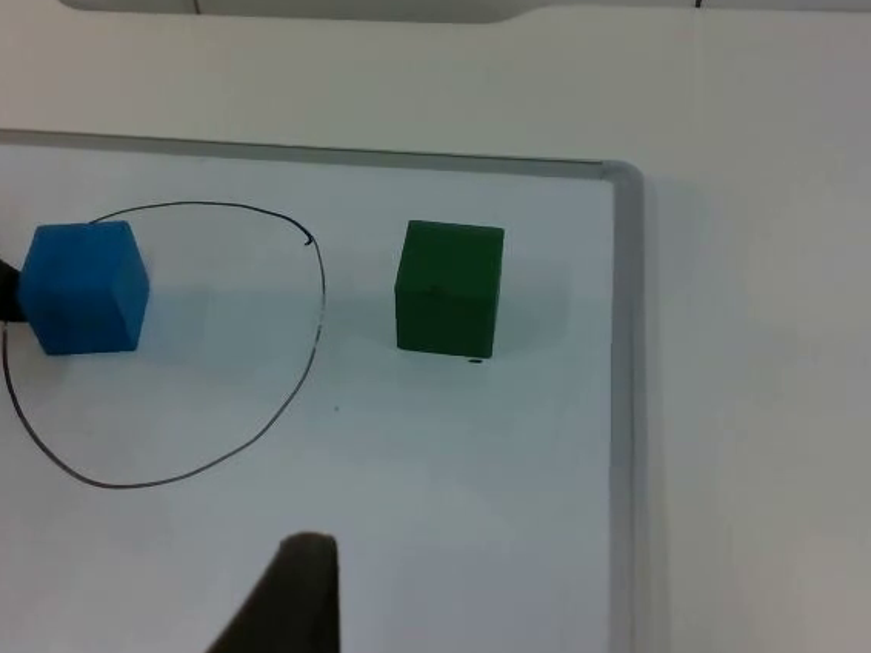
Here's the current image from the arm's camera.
[request] Not the length, the width: how wide is the blue cube at <83, 290>? [centimeters]
[reply] 7.1 centimetres.
[request] Before the grasp: does the green cube at <451, 290> fit within a 2.3 centimetres grip aperture? (yes/no)
[reply] No.
[request] Quick one: depth of the blue cube at <83, 290>? [centimeters]
[reply] 46.6 centimetres.
[request] Give me the range from the camera to the green cube at <451, 290>. [centimeters]
[reply] 45.0 centimetres.
